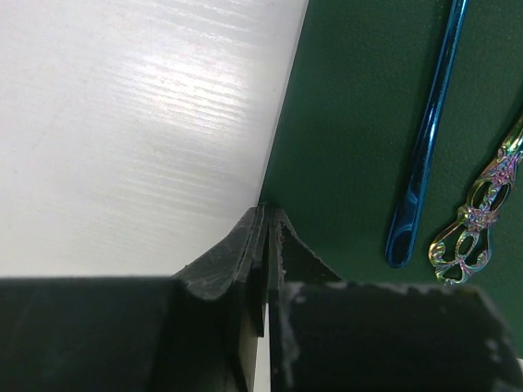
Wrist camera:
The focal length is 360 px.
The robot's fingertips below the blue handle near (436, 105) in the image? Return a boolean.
True.
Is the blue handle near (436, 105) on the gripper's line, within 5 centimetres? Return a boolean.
false
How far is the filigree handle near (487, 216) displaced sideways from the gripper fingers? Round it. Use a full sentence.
Measured sideways from the fingers, the position of the filigree handle near (487, 216) is 8 centimetres to the right.
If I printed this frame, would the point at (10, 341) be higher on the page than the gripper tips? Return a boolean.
False.
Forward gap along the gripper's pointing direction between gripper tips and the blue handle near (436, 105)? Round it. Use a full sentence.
The along-axis distance from the fingertips to the blue handle near (436, 105) works out to 1 centimetre.
